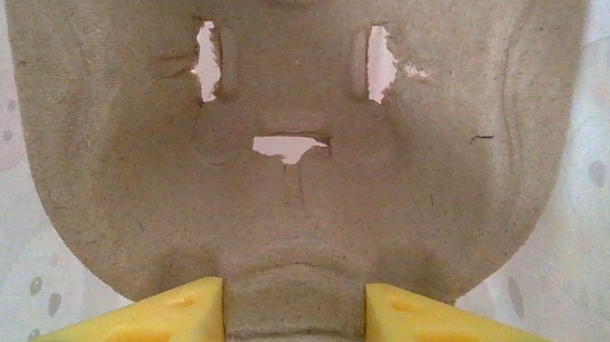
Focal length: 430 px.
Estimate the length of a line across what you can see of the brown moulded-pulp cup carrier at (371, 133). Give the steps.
Actual size ≈ 10.5 cm
Endpoints: (25, 133), (565, 133)
Size in pixels = 565 - 25 = 540 px
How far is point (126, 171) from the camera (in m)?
0.094
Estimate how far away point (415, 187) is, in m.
0.105
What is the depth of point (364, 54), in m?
0.114
